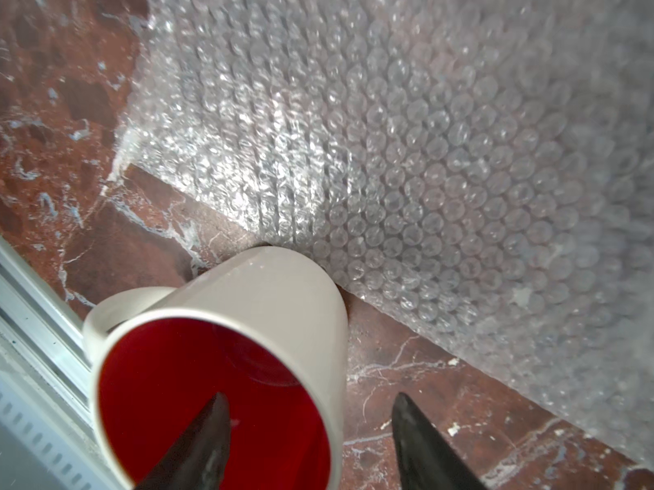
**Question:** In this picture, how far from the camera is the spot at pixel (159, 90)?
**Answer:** 5.6 inches

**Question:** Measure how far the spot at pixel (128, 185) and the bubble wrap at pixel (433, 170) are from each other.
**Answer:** 6.7 inches

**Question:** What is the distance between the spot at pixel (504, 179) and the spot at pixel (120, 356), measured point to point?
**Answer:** 6.8 inches

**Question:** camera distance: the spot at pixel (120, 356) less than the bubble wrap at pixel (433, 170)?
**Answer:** yes

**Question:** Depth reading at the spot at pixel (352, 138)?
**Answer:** 5.3 inches

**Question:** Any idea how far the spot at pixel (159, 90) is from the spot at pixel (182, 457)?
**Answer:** 6.2 inches

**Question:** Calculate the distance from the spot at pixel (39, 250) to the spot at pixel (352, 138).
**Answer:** 8.6 inches

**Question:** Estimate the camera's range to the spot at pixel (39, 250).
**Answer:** 6.8 inches

